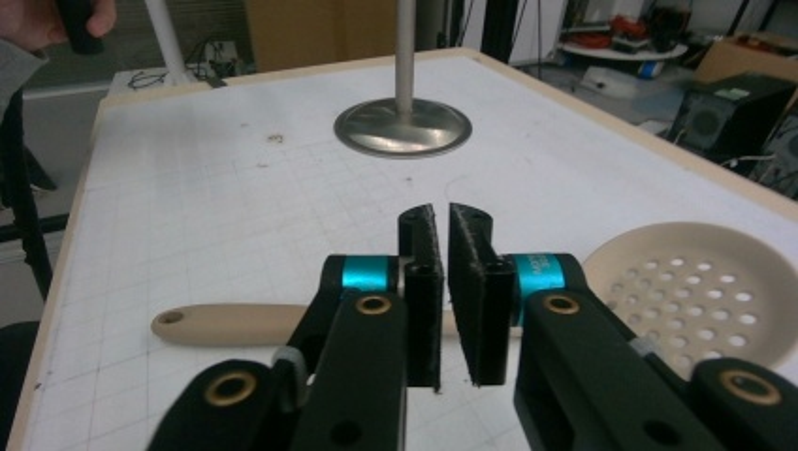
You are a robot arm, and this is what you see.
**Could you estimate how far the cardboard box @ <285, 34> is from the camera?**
About 1783 mm

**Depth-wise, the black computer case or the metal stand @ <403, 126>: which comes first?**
The metal stand

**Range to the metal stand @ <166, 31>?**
About 1924 mm

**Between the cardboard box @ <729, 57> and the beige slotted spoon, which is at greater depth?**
The cardboard box

